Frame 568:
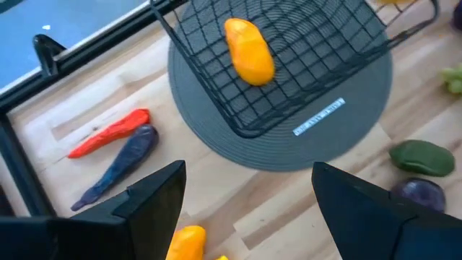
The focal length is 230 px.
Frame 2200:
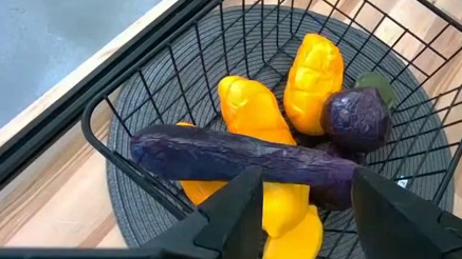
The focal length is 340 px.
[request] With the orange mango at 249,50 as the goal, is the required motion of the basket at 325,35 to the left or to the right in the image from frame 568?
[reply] left
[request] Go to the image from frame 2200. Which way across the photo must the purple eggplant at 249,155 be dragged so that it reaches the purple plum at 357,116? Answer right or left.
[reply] right
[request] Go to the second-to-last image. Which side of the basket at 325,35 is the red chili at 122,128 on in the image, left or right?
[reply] left
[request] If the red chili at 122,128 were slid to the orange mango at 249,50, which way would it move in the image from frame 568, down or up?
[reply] up
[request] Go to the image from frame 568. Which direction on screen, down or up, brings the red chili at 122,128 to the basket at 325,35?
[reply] up
